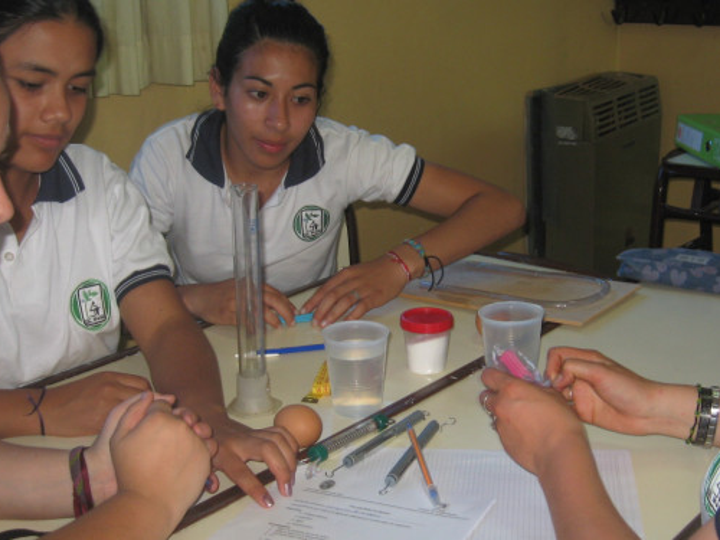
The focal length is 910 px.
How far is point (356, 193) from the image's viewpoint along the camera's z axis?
7.17ft

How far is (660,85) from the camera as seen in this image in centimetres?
393

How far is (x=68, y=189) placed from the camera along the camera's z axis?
1631 mm

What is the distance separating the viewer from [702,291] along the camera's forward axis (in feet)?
5.72

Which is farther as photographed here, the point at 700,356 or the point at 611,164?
the point at 611,164

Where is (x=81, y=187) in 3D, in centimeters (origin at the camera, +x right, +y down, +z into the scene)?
(-50, -15, 165)

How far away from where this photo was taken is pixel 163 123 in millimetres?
2479

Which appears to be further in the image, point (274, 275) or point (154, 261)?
point (274, 275)

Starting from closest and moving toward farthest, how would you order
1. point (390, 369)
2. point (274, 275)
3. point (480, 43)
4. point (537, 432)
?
point (537, 432)
point (390, 369)
point (274, 275)
point (480, 43)

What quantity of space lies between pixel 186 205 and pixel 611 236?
207cm

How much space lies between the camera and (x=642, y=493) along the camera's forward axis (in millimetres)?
1079

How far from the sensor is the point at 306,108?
1.94 metres

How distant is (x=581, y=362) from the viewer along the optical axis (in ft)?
4.19

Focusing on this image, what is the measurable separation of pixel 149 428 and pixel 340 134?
4.06 ft

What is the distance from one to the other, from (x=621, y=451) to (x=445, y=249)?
0.85 metres

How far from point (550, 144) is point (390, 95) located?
78 centimetres

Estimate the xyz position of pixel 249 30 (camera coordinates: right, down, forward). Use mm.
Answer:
(-227, -492, 1884)

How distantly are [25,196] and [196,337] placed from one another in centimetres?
41

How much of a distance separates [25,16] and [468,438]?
962 mm

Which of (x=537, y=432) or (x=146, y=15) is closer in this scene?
(x=537, y=432)

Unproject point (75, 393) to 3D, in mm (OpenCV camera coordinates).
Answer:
(-401, 175, 1294)

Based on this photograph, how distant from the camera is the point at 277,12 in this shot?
1899 millimetres

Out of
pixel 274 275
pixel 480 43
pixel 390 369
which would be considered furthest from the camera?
pixel 480 43
